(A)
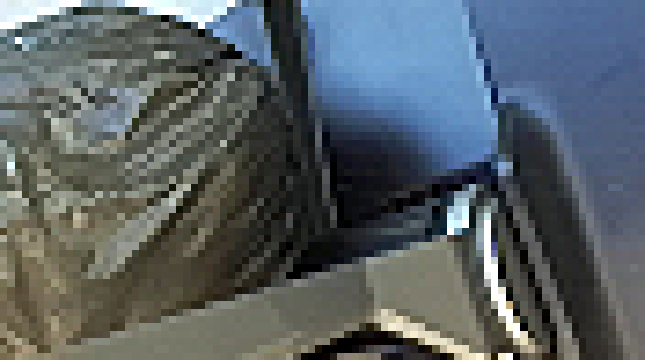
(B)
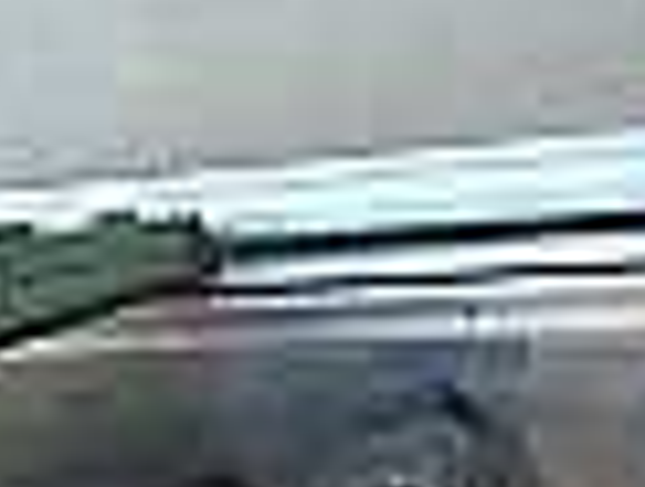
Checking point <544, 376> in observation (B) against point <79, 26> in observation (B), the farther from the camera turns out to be point <79, 26> in observation (B).
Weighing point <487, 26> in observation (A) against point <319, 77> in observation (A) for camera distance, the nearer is point <487, 26> in observation (A).
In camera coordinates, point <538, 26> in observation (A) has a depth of 0.44 meters.
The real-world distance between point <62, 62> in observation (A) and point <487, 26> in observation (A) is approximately 0.29 meters.
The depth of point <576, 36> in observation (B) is 0.87 meters.
